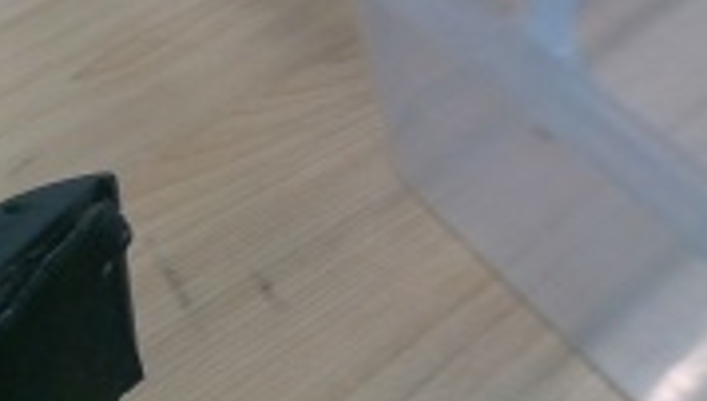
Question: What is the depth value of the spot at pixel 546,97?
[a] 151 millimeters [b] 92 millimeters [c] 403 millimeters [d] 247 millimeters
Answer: a

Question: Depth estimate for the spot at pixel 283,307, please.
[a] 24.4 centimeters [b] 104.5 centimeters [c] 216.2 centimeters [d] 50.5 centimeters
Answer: a

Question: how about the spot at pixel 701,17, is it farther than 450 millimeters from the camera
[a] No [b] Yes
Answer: a

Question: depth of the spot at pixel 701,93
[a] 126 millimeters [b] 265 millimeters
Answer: b

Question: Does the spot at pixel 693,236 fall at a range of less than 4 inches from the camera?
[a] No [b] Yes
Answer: a

